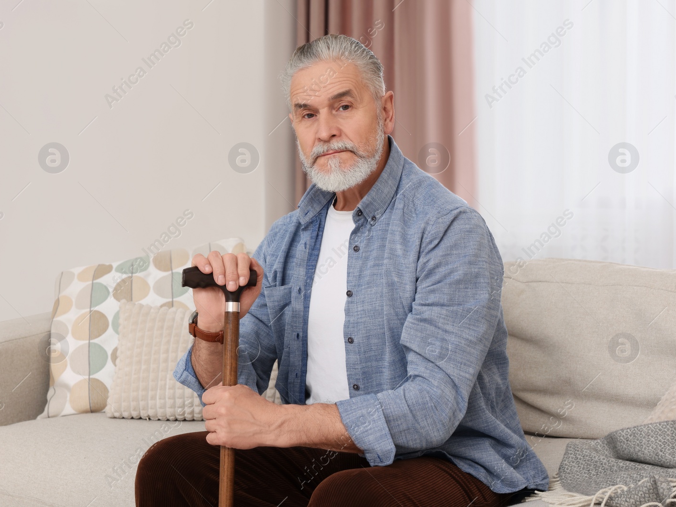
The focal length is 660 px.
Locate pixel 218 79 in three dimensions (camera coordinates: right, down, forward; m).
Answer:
(-0.59, -0.85, 3.24)

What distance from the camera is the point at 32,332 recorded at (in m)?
2.11

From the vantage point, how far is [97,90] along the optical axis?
2.80 metres

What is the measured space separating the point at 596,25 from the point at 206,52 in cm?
176

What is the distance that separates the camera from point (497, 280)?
49.6 inches

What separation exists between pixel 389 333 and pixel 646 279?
2.59 feet

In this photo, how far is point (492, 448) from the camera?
1228mm

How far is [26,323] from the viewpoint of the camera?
2.16 m

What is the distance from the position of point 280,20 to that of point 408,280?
2470 millimetres

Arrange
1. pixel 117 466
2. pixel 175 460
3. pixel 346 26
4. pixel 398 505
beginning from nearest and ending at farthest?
pixel 398 505
pixel 175 460
pixel 117 466
pixel 346 26

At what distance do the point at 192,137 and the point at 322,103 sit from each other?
1.84 metres

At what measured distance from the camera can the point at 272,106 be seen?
3389mm

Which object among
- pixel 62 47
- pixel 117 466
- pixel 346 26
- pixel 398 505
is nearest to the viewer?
pixel 398 505

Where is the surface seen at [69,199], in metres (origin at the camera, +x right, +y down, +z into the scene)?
(-1.12, -0.22, 2.75)

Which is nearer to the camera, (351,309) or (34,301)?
(351,309)

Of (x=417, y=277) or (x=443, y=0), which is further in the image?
(x=443, y=0)

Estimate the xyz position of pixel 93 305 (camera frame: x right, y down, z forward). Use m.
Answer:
(-0.80, 0.17, 2.18)

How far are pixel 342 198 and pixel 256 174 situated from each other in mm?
1917

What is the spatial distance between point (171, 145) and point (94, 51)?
51cm

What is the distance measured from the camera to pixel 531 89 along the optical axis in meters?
2.72

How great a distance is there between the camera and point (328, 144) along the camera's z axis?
144 cm

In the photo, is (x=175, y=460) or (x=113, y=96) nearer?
(x=175, y=460)

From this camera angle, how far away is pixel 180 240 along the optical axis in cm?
311
